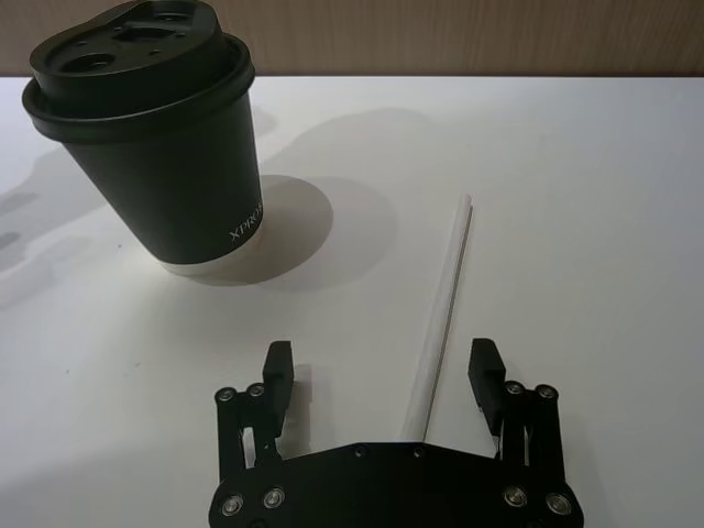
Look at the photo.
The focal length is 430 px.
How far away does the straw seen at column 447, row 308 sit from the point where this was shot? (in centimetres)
21 centimetres
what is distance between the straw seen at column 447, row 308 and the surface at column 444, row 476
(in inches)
4 inches
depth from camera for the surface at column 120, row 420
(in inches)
7 inches
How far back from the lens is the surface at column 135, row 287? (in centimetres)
23 centimetres
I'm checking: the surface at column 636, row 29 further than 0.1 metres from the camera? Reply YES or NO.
YES
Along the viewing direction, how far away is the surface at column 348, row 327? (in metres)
0.21 metres
